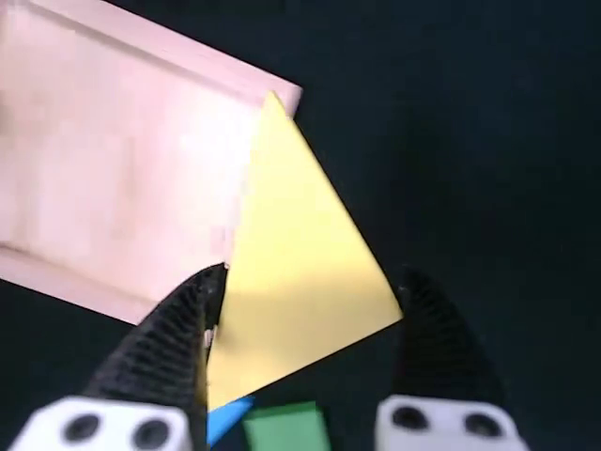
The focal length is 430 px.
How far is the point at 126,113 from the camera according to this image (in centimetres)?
16.8

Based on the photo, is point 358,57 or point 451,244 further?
point 451,244

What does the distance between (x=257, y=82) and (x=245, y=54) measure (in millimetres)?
11

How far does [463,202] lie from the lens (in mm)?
183

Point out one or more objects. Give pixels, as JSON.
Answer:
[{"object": "large yellow triangle", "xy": [296, 272]}]

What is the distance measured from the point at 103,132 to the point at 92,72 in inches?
0.87

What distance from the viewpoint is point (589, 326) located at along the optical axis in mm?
203

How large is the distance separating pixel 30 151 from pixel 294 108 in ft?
0.349

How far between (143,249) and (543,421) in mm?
217

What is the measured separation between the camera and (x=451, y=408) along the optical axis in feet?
0.251

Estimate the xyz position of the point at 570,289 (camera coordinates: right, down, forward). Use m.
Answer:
(0.127, 0.033, 0.197)

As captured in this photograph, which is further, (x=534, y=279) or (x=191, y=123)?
(x=534, y=279)

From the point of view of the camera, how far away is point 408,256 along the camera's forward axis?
19.0cm

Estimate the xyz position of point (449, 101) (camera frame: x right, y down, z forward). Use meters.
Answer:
(0.061, -0.047, 0.171)

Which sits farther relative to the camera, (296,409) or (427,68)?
(296,409)

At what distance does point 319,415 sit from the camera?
0.207 meters

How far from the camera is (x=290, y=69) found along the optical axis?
16.6cm

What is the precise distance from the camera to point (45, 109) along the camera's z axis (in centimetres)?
16.6
